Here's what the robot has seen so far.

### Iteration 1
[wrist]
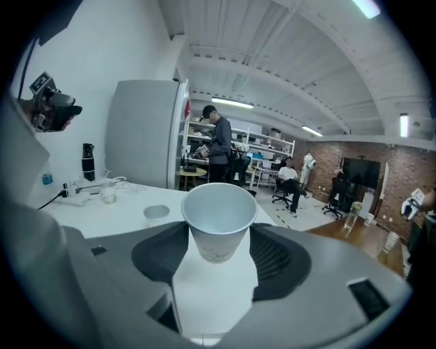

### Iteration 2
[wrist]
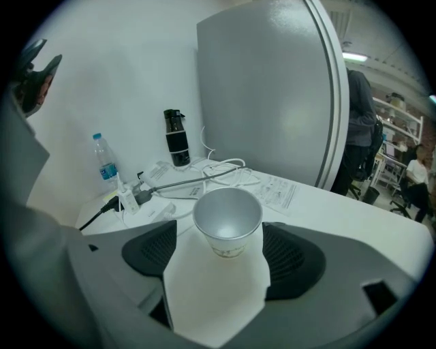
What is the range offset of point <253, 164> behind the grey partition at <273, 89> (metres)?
0.17 m
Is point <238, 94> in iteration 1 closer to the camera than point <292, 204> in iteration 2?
no
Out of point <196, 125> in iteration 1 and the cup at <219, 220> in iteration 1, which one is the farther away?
point <196, 125> in iteration 1
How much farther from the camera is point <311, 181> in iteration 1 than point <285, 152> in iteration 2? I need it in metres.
3.55 m
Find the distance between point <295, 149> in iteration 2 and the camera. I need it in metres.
0.31 m
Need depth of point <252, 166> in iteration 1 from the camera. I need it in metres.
3.17 m
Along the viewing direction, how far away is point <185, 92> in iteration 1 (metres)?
0.62 m
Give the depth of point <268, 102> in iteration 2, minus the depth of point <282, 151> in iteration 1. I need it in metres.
-3.37 m
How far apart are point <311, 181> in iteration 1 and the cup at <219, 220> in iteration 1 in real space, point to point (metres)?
5.85 m
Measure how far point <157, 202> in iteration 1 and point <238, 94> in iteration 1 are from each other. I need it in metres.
3.60 m
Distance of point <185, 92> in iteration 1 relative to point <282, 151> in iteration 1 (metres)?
4.15 m
